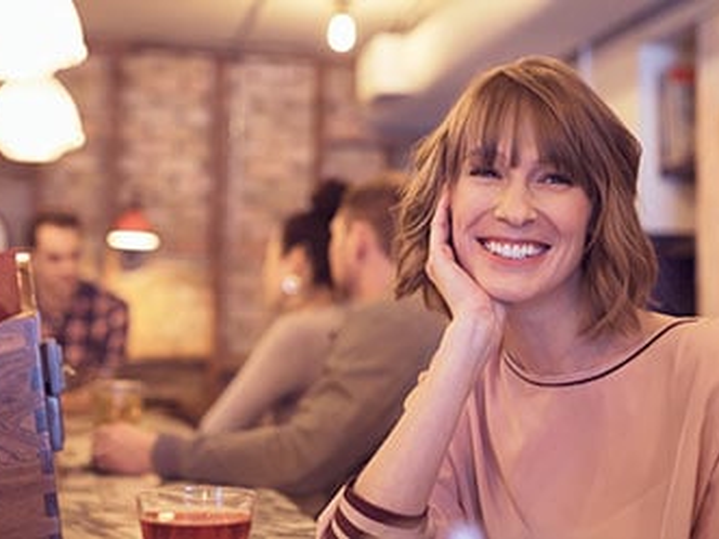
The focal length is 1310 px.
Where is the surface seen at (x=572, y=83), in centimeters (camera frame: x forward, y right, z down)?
(163, 26, -23)

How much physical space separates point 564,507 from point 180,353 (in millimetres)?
6383

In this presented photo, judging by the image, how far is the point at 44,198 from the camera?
7.67 meters

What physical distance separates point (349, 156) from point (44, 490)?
6.81 meters

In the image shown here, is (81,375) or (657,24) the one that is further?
(657,24)

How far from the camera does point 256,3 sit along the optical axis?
689 centimetres

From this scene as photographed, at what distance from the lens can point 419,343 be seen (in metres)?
2.54

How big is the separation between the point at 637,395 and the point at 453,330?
10.0 inches

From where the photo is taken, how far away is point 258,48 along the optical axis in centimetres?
798

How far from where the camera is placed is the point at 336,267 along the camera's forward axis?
3.11 m

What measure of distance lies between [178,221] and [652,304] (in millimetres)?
6240

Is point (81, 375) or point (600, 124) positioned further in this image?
point (81, 375)

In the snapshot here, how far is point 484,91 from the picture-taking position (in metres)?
1.67

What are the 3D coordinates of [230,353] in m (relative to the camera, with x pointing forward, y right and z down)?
(7.94, -0.78, 0.51)

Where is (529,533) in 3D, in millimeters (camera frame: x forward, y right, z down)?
(1586, 205, 319)

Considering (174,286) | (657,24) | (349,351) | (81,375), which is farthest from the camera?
(174,286)

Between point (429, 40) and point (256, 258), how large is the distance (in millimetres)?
2071

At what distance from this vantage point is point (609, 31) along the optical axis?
19.4ft

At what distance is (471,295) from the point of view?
5.25 feet

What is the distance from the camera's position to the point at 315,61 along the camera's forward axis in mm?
8141

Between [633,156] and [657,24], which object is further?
[657,24]

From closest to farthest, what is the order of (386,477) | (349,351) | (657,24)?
1. (386,477)
2. (349,351)
3. (657,24)

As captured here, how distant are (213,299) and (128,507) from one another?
5.75 meters
